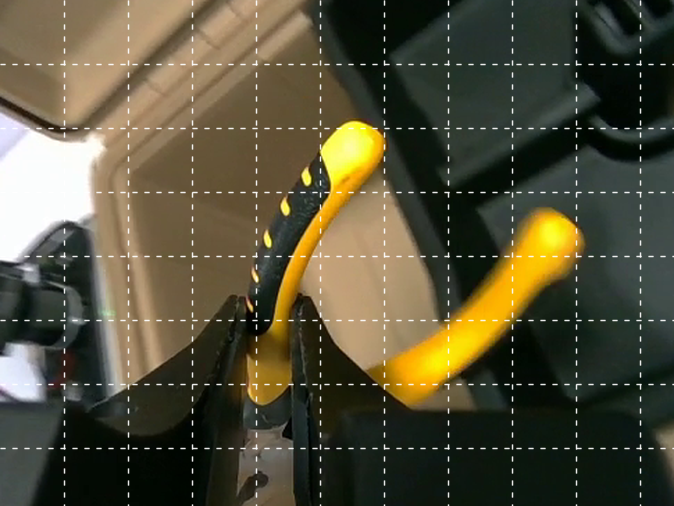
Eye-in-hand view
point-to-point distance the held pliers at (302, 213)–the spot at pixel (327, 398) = 47 mm.
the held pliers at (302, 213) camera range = 117 mm.
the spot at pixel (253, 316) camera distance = 131 mm.
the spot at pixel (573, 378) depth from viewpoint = 184 mm.
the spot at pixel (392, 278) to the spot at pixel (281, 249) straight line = 255 mm.
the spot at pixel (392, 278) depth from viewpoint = 372 mm.
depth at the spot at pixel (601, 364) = 180 mm.
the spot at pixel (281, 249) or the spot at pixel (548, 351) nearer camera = The spot at pixel (281, 249).
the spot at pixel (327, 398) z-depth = 81 mm.
